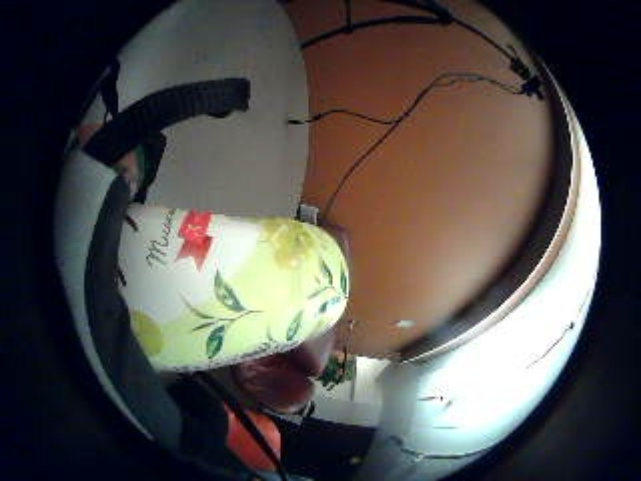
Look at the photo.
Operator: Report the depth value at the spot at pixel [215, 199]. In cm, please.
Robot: 21.8 centimeters
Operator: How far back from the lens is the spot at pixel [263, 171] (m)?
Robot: 0.332 meters
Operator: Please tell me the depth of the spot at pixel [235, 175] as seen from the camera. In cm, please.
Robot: 24.8 centimeters
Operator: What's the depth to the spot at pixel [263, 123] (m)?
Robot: 0.268 meters
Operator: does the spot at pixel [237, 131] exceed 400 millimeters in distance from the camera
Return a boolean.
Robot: false
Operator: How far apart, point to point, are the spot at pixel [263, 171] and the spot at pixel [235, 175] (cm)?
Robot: 9.5 centimeters
